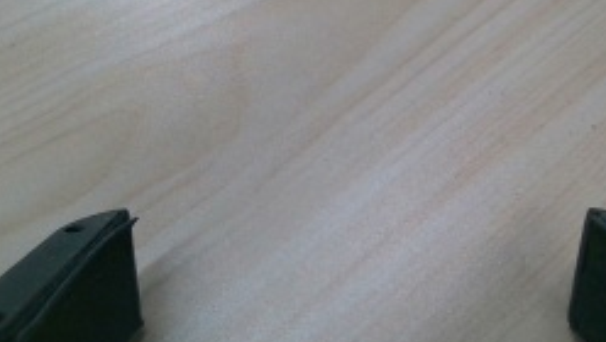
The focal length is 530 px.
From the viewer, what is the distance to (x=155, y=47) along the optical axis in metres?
0.133

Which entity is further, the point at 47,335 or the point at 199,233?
the point at 199,233

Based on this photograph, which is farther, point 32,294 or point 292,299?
point 292,299

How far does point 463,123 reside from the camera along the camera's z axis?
0.402 ft

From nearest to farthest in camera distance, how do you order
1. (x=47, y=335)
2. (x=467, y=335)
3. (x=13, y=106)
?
(x=47, y=335), (x=467, y=335), (x=13, y=106)

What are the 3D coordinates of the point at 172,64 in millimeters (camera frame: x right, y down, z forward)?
(-32, -26, 130)

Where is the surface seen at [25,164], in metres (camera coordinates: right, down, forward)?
(-0.060, -0.001, 0.115)

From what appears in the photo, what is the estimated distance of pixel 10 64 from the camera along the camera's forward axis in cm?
12.9

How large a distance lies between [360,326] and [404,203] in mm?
28

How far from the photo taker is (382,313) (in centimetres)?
9.9

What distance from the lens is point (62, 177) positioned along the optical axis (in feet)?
0.371

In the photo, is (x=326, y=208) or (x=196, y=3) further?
(x=196, y=3)

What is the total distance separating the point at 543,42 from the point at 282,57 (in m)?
0.066

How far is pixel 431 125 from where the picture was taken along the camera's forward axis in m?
0.122

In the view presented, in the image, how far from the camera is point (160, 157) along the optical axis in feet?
0.381

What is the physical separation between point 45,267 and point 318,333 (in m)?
0.050

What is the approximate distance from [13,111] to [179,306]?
0.063 m

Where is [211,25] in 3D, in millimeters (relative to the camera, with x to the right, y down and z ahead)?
(-23, -37, 137)

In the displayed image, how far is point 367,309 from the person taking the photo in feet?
0.326

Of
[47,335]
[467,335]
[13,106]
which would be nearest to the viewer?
[47,335]

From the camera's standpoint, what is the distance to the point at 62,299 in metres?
0.065

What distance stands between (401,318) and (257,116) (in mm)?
55

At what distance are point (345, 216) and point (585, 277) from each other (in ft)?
0.148
